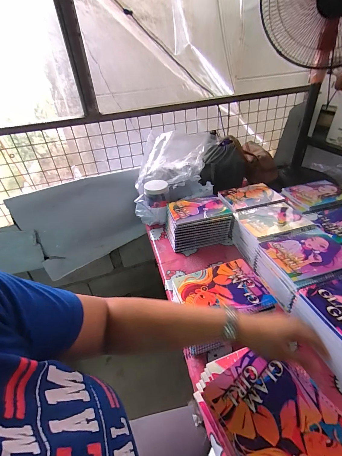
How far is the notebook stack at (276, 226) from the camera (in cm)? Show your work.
Edges: (232, 240), (312, 222)
True size: about 27.0 cm
Size in the image = sqrt((312 - 232)^2 + (240 - 222)^2) = 82 px
Focal length: about 230 px
Distance = focal length * true size / size in the image = 230 * 27.0 / 82 = 75.7 cm
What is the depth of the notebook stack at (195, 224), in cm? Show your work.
Edges: (165, 224), (232, 224)
True size: about 24.8 cm
Size in the image = 232 - 165 = 67 px
Distance = focal length * true size / size in the image = 230 * 24.8 / 67 = 85.1 cm
